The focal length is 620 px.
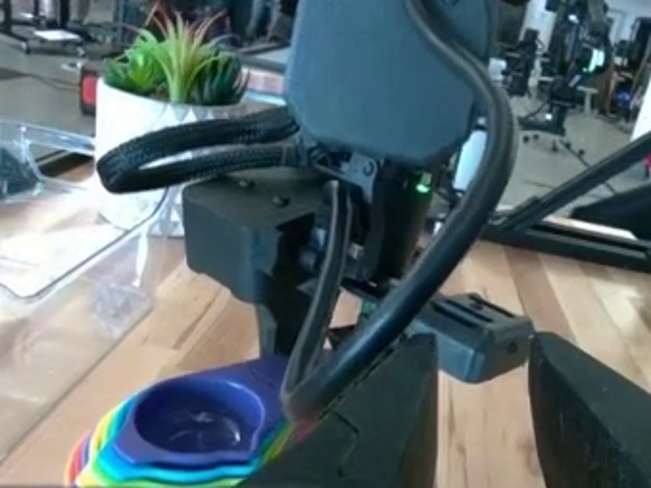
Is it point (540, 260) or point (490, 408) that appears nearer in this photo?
point (490, 408)

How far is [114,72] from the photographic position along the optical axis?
592 mm

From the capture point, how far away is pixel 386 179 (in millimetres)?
248

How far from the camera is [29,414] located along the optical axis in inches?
14.33

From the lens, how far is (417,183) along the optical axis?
0.255 meters

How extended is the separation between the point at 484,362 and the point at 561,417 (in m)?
0.143

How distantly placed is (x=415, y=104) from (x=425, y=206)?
0.308 feet

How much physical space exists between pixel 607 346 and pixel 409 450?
1.733 feet

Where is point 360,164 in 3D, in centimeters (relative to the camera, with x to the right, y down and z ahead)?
(1.4, -3.1, 24.7)

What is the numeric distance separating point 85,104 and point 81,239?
12.529 feet

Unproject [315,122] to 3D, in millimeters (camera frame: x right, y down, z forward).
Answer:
(-2, -37, 192)

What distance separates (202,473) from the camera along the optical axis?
241 millimetres

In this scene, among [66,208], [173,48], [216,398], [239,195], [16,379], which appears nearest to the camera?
[239,195]

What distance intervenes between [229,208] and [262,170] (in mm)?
35

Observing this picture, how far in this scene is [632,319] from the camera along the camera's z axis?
59.2cm

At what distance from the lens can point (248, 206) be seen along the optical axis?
0.238 metres

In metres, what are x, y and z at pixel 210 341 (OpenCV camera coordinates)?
(-0.078, 0.068, 0.455)

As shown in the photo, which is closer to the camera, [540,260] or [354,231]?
[354,231]

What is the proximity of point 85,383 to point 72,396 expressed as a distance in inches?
0.55

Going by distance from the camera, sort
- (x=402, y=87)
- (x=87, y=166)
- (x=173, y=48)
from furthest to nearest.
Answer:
(x=87, y=166)
(x=173, y=48)
(x=402, y=87)

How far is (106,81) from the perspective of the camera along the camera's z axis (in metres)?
0.591

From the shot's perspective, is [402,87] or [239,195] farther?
[239,195]

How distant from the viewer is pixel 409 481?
69mm
